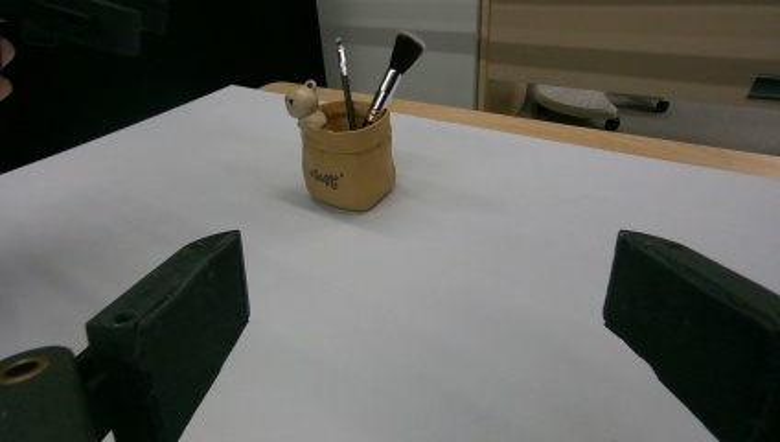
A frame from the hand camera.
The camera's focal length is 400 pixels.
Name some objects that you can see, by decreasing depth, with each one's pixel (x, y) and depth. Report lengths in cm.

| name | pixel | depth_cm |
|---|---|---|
| brown pen holder | [343, 168] | 32.8 |
| black makeup brush | [407, 48] | 32.4 |

